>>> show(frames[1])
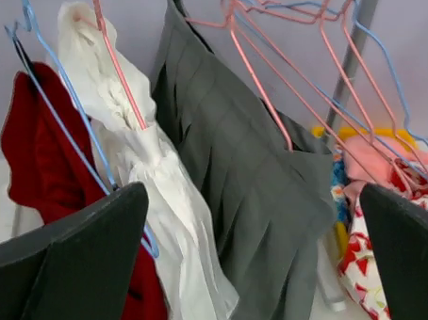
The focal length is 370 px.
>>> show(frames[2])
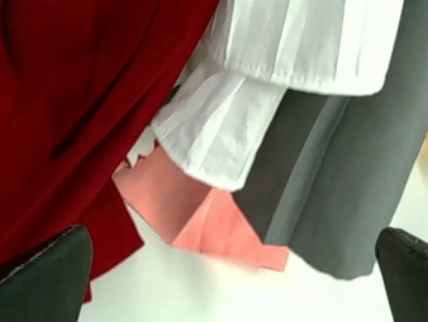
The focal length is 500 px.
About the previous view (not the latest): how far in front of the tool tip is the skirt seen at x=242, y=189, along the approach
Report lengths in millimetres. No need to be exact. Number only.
156
